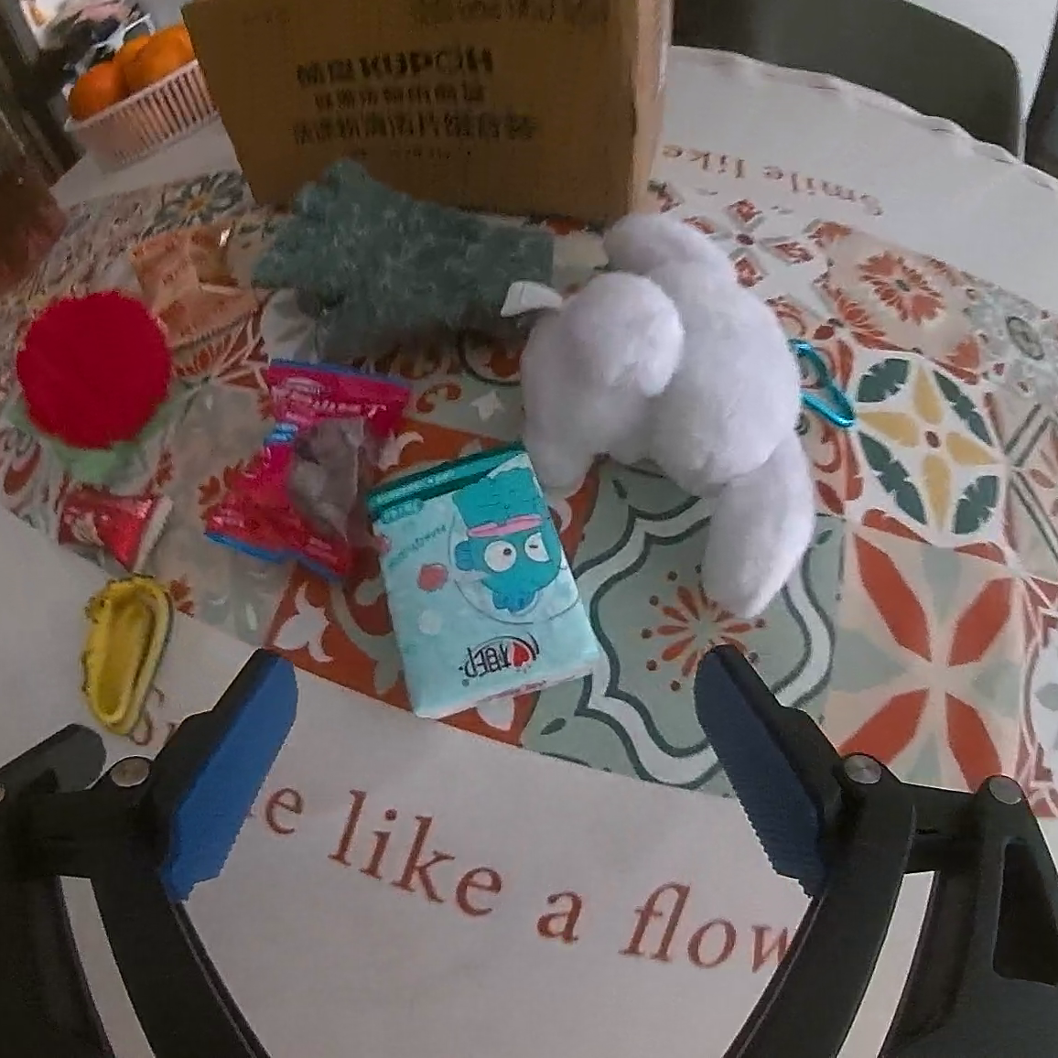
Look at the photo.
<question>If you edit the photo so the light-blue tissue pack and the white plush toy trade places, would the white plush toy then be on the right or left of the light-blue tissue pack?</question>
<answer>left</answer>
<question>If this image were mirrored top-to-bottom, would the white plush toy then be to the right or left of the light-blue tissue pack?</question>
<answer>right</answer>
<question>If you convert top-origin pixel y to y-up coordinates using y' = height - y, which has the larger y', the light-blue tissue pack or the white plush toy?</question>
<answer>the white plush toy</answer>
